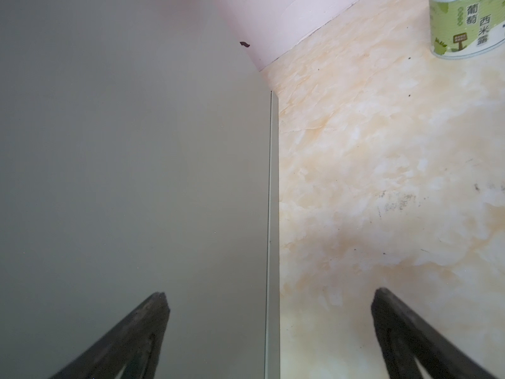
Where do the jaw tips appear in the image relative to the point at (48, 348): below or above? The jaw tips appear above the point at (48, 348) in the image.
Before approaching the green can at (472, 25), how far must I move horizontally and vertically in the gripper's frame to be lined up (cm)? Shift 20.2 centimetres to the right and 12.0 centimetres up.
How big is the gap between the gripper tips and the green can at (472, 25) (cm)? 29.9 centimetres away.
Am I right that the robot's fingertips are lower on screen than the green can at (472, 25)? Yes.
